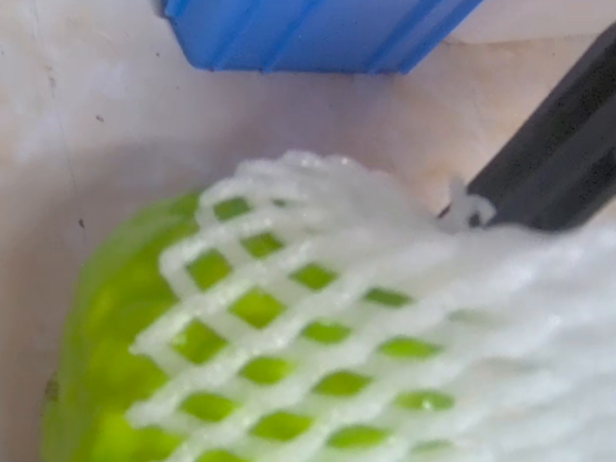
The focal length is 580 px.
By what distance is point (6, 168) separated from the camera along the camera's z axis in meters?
0.144

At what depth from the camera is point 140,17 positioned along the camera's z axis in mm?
199

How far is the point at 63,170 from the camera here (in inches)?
6.06

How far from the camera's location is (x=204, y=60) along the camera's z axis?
20.1 cm

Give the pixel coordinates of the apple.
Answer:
[109,441]

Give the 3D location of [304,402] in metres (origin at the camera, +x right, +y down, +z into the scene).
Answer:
(-0.001, 0.021, 0.074)

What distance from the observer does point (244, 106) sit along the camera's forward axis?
21.1 centimetres

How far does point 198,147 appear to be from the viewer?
0.188 meters

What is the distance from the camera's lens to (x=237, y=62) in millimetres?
211

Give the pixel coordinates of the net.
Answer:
(543, 396)

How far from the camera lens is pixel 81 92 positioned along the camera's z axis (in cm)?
17.0
